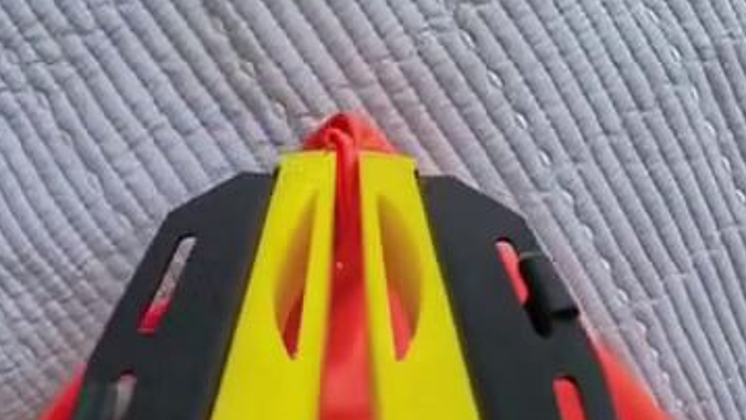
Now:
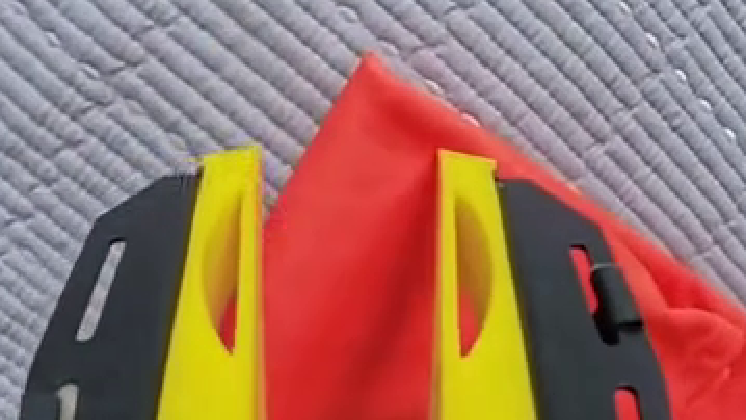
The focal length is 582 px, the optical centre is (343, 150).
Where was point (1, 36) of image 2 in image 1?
hidden
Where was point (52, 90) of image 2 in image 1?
hidden
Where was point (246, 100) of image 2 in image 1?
out of view
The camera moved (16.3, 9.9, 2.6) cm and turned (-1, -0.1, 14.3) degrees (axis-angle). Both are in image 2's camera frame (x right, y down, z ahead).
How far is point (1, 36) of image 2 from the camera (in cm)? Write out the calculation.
Same point in image 1: hidden, so can't triangulate
Depth ≈ 17.0 cm
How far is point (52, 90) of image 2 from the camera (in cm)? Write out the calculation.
Same point in image 1: hidden, so can't triangulate
Depth ≈ 17.4 cm
